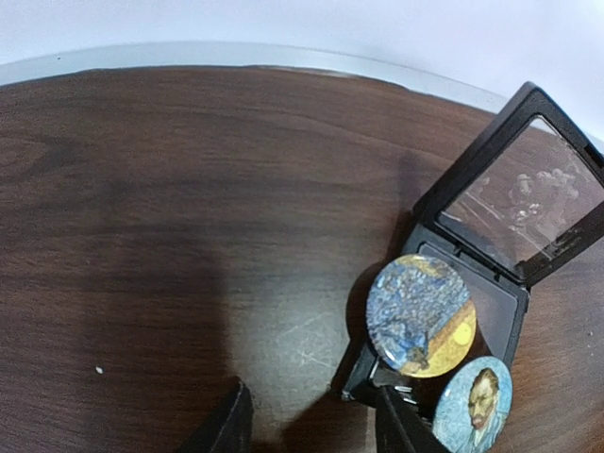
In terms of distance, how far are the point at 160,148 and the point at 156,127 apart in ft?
0.036

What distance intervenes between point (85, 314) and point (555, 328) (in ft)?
0.717

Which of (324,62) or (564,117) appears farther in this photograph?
(324,62)

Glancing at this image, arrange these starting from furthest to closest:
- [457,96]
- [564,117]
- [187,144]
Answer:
1. [457,96]
2. [187,144]
3. [564,117]

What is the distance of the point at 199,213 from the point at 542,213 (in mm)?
129

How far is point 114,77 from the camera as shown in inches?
4.65

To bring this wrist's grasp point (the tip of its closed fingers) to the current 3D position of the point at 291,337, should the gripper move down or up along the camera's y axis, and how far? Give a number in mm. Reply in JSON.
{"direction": "up", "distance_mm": 18}

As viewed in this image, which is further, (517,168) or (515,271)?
(515,271)

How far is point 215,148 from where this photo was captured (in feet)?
0.390

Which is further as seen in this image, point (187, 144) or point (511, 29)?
point (511, 29)

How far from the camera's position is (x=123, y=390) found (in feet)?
0.287

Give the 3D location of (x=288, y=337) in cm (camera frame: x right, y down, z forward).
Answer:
(-0.7, 3.5, 10.5)

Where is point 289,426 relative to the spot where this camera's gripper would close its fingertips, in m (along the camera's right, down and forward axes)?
(-0.008, 0.013, 0.004)

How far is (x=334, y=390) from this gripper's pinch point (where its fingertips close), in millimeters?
13

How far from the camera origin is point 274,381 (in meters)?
0.100

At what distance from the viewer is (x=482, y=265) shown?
0.389ft

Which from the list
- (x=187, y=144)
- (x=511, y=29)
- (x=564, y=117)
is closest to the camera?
(x=564, y=117)

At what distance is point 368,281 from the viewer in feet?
0.384

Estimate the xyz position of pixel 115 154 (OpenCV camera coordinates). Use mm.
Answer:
(-78, -33, 109)

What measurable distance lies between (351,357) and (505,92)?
0.220 m

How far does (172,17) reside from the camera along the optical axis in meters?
0.132

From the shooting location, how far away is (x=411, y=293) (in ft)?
0.339

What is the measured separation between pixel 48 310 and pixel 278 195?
0.100 metres

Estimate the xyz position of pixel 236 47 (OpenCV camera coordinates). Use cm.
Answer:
(-4.1, -10.6, 15.5)

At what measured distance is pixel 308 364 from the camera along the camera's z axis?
10.4cm

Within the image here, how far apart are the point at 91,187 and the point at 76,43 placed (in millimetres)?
112

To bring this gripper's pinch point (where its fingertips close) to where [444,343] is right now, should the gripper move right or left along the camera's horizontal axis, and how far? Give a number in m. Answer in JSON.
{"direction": "right", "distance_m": 0.045}
